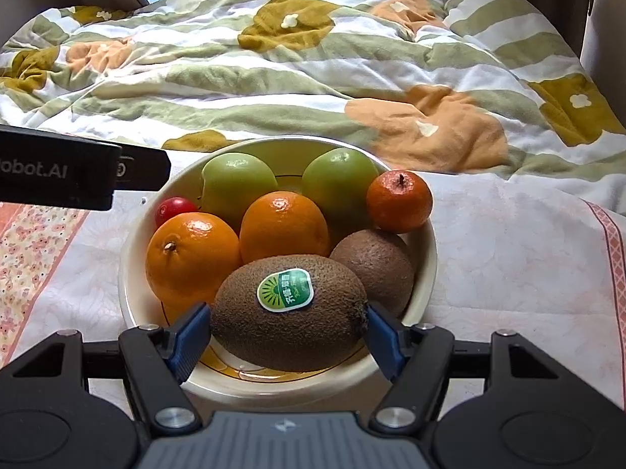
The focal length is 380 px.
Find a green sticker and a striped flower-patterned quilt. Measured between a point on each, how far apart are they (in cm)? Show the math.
Green sticker: at (288, 308), depth ≈ 12.0 cm
Striped flower-patterned quilt: at (279, 77), depth ≈ 72.7 cm
Offset across the image ≈ 32.3 cm
Depth offset = 72.7 - 12.0 = 60.7 cm
Total distance = √(offset across the image² + depth offset²) = √(32.3² + 60.7²) = 68.8 cm
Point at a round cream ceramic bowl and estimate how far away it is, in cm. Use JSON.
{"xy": [428, 258], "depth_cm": 20.3}
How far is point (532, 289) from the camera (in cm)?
21.3
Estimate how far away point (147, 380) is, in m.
0.068
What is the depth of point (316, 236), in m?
0.210
